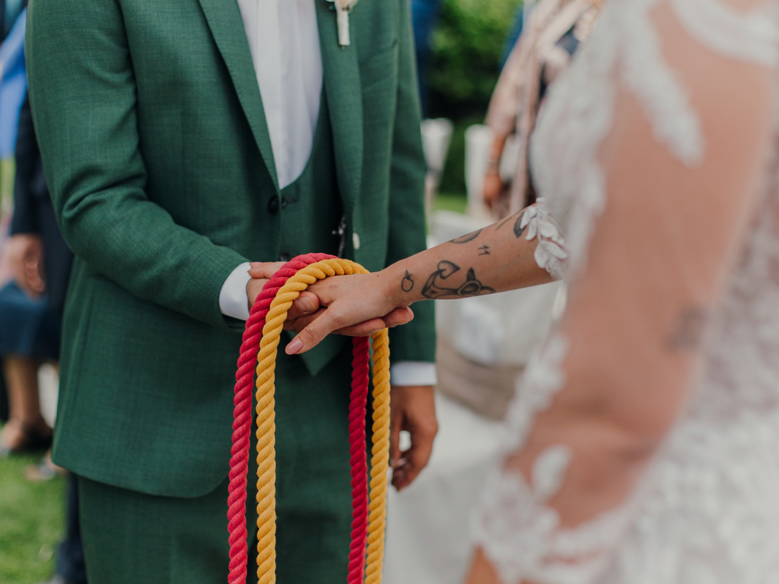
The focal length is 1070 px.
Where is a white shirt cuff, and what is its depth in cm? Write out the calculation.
Pixel: (235, 292)
Endpoints: (231, 316), (244, 261)
Apparent size = √((244 - 231)² + (316 - 261)²) = 57 px
Real size ≈ 7.3 cm
Distance from the camera = focal length · real size / apparent size = 1070 · 7.3 / 57 = 137.0 cm
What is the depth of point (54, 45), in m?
1.372
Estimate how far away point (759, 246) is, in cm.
101.4
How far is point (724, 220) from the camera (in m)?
0.938
